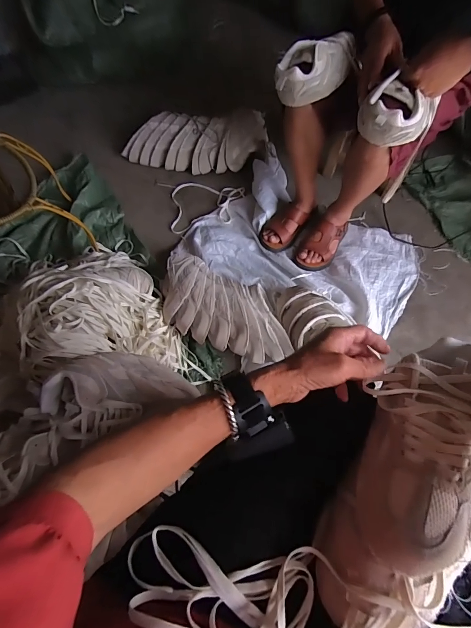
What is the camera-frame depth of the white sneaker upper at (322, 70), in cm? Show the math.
Edges: (275, 69), (357, 68)
Actual span parallel to the image plane ~ 21.0 cm
Span in the image = sqrt((357 - 275)**2 + (69 - 68)**2) = 82 px
Focal length ~ 330 px
Depth = focal length * actual span / span in the image = 330 * 21.0 / 82 = 84.5 cm
